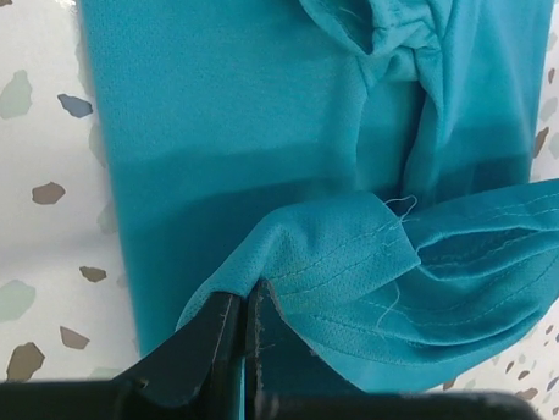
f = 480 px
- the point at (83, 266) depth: 175 mm
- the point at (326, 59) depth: 181 mm
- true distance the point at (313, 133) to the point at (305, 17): 44 mm
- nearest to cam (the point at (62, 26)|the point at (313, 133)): the point at (62, 26)
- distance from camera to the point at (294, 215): 152 mm
